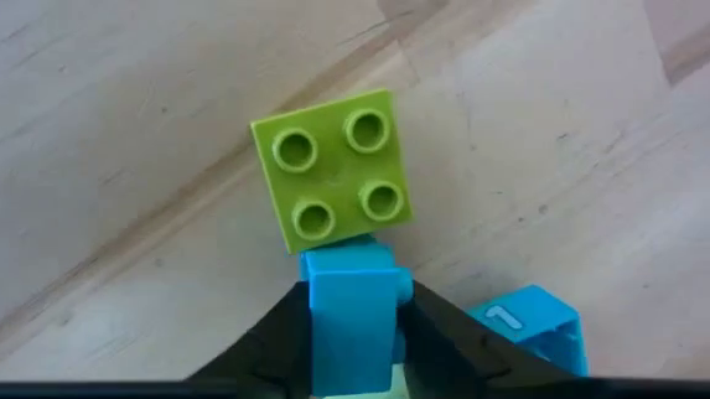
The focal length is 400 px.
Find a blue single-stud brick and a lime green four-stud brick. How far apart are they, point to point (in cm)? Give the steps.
Blue single-stud brick: at (527, 315), depth ≈ 11.3 cm
Lime green four-stud brick: at (328, 144), depth ≈ 8.8 cm
Offset across the image ≈ 7.2 cm
Depth offset = 11.3 − 8.8 = 2.5 cm
Straight-line distance = √(offset across the image² + depth offset²) = √(7.2² + 2.5²) = 7.6 cm
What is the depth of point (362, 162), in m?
0.090
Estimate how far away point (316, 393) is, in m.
0.092
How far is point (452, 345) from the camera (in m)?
0.069
